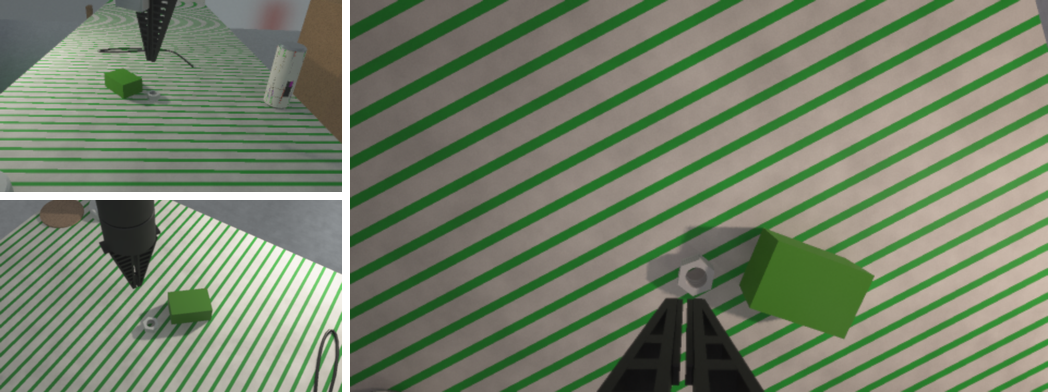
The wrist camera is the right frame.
Query: State the lateral offset of the block with respect to the gripper tips.
Result: 8.2 centimeters right.
Query: How far must the fingertips go to be at the nut?
Result: 9.9 centimeters.
